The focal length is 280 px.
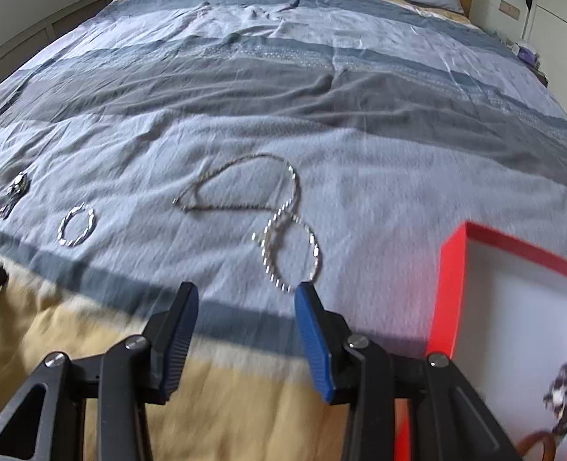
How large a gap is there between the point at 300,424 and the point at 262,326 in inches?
2.40

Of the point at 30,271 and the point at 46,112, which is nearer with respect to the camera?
the point at 30,271

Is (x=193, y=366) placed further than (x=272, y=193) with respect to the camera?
No

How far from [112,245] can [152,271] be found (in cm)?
4.0

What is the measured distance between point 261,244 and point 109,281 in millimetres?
107

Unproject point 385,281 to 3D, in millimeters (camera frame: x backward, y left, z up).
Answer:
(-172, -66, -33)

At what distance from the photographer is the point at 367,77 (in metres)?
0.325

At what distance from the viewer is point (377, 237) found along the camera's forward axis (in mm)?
190

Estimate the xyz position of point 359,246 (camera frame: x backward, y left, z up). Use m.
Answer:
(-0.185, -0.051, -0.011)

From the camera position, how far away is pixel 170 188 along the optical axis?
206mm

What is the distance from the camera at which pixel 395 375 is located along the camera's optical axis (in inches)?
2.80

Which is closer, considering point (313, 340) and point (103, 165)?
point (313, 340)

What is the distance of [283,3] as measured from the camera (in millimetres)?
594

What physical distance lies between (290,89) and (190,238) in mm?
212

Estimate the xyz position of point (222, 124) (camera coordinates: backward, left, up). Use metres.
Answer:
(-0.251, 0.057, 0.101)

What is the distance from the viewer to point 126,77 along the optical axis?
319 mm

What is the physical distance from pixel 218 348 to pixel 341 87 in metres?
0.305

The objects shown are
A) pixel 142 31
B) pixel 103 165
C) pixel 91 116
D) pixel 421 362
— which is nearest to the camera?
pixel 421 362

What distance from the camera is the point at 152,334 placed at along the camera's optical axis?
0.078m

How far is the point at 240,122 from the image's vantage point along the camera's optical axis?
25.4 cm

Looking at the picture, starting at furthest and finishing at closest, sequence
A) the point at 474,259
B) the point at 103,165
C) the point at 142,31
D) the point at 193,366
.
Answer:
1. the point at 142,31
2. the point at 103,165
3. the point at 474,259
4. the point at 193,366

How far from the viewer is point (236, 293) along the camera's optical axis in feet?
0.538

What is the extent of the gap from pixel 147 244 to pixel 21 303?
12.3 cm
